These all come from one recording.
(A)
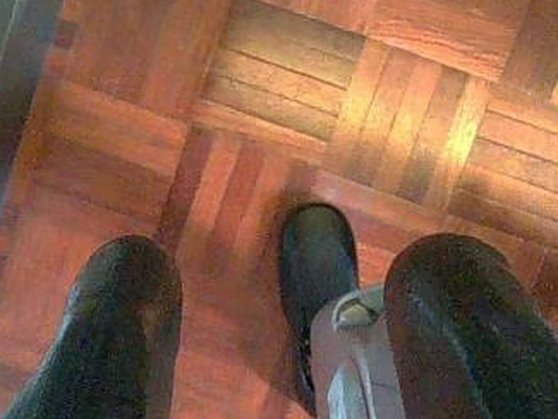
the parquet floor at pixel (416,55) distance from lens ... 618 millimetres
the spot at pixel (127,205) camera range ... 615 millimetres
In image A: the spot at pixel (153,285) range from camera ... 87 millimetres
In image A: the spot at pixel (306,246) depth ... 564 millimetres
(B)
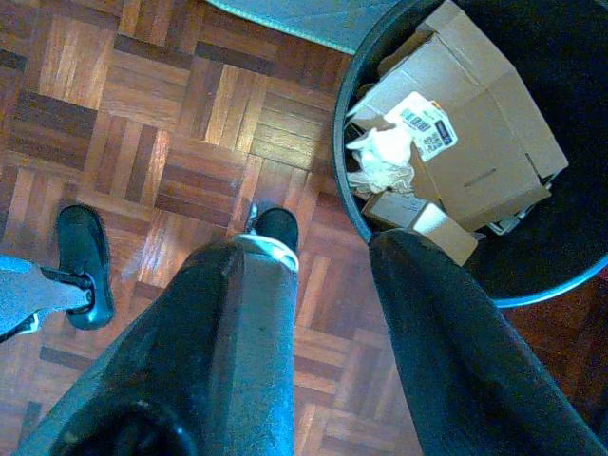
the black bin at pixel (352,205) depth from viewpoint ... 312 millimetres
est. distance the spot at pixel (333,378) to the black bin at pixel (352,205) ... 422 millimetres
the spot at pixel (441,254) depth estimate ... 80 millimetres
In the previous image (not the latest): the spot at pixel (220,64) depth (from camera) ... 609 millimetres
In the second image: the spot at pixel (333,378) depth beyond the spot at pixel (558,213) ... 248 millimetres
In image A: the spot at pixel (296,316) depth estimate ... 552 millimetres
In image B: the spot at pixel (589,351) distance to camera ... 623 millimetres
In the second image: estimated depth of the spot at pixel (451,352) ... 60 millimetres
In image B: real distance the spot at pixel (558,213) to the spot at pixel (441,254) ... 384 millimetres
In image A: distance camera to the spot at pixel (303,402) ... 629 millimetres
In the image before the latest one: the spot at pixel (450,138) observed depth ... 626 millimetres
